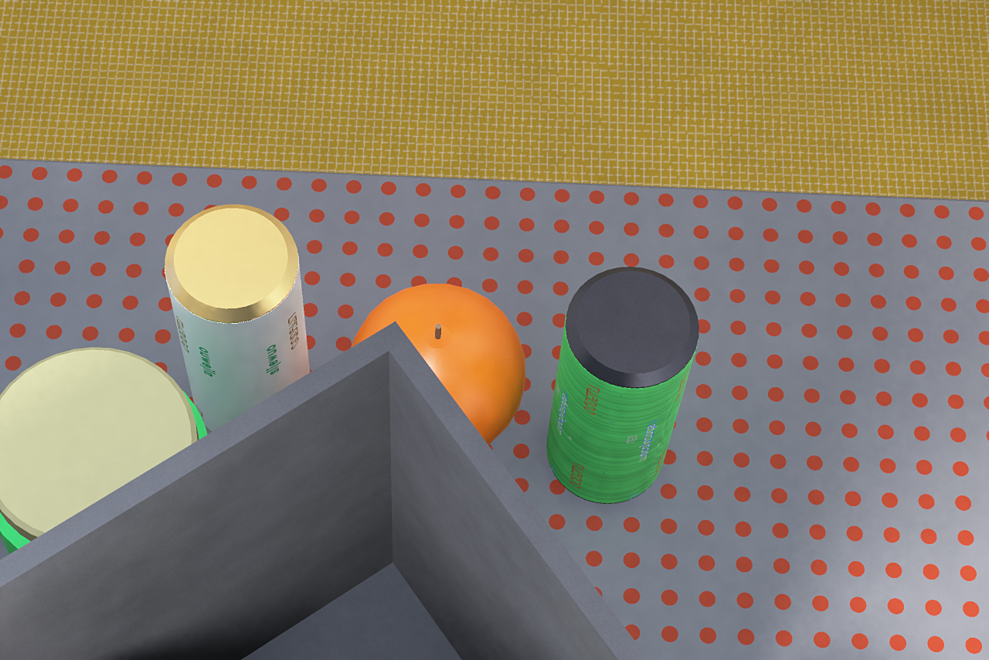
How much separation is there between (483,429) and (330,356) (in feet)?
0.33

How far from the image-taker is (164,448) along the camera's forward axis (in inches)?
31.20

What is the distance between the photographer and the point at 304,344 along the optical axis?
0.90 m

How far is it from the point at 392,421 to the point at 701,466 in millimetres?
217

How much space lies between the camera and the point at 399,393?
748 millimetres

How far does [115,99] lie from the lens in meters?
2.08

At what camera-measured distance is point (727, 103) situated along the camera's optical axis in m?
2.11

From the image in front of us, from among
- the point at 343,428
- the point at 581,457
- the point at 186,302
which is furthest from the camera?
the point at 581,457

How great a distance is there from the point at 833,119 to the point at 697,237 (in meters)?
1.14

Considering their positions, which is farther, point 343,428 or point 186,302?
point 186,302

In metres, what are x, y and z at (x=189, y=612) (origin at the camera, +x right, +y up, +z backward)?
(-0.117, -0.109, -0.816)

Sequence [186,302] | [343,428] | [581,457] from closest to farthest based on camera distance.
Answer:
1. [343,428]
2. [186,302]
3. [581,457]

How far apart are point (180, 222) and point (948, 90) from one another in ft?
4.24

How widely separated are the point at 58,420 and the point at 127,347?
0.17 meters

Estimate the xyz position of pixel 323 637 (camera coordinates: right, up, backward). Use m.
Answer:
(-0.073, -0.132, -0.908)

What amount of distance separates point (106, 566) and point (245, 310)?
0.460ft

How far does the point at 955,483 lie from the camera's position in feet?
3.13

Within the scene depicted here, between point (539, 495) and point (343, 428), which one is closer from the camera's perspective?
point (343, 428)

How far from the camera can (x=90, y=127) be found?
6.785 feet

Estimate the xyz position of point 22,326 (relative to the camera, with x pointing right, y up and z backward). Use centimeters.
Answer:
(-21.6, 0.2, -97.0)

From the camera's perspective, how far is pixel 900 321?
988 mm

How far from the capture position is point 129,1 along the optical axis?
213.3 centimetres

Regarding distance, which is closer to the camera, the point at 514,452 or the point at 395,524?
the point at 395,524
